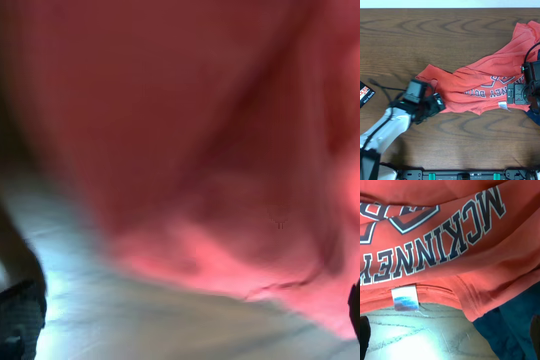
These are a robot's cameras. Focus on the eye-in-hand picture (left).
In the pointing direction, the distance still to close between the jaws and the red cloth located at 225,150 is 3.2 centimetres.
